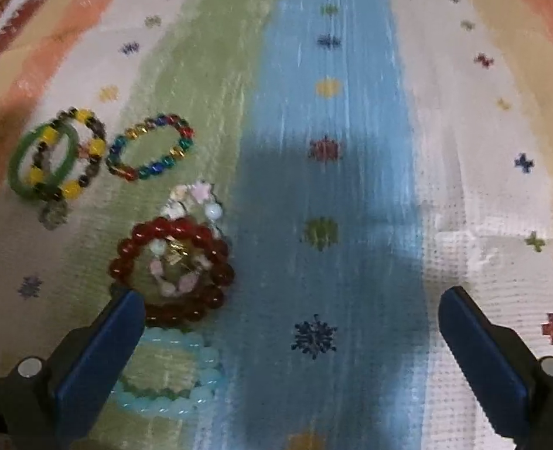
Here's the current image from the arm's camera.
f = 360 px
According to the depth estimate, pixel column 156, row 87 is 27.7 centimetres from the camera.
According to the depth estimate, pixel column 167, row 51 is 29.7 centimetres from the camera.
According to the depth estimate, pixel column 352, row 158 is 22.6 centimetres from the camera.
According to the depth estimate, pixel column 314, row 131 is 23.8 centimetres from the camera.
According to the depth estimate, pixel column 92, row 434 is 16.2 centimetres from the camera.
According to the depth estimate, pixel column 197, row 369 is 17.8 centimetres from the camera.
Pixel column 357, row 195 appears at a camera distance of 21.4 centimetres.
